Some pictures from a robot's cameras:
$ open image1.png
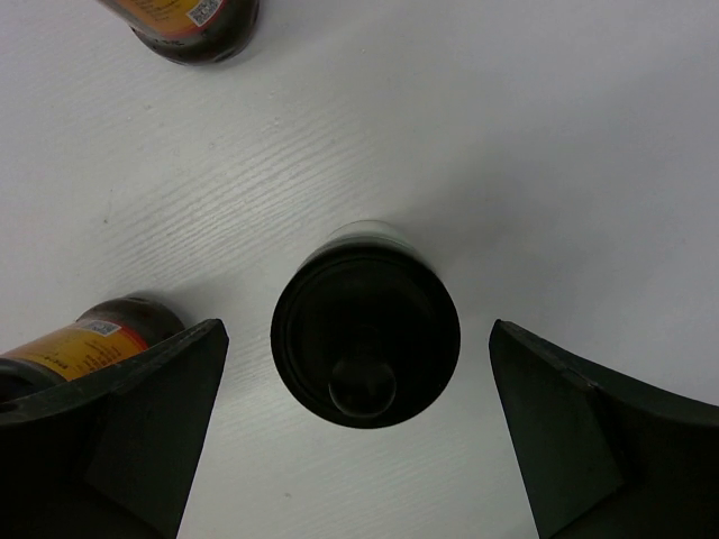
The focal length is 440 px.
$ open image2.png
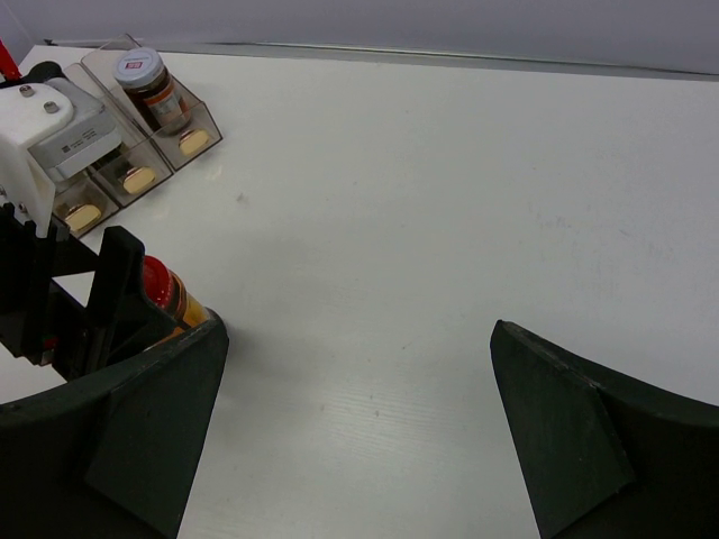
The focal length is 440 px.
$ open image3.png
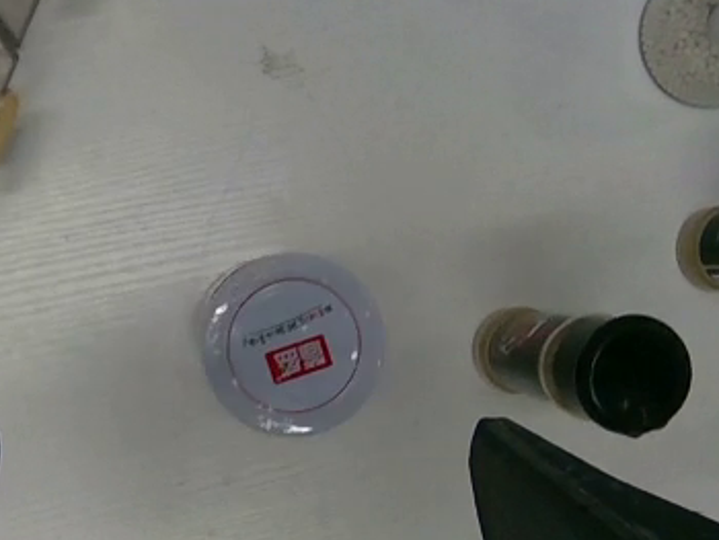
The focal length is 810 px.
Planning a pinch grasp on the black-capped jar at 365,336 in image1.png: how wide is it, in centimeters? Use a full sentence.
The true width of the black-capped jar at 365,336 in image1.png is 5.8 centimetres.

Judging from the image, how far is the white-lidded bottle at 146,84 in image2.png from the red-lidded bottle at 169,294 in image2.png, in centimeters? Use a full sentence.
The segment joining the white-lidded bottle at 146,84 in image2.png and the red-lidded bottle at 169,294 in image2.png has a length of 32.7 centimetres.

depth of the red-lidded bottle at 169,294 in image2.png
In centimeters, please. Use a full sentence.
The red-lidded bottle at 169,294 in image2.png is at a depth of 34.7 centimetres.

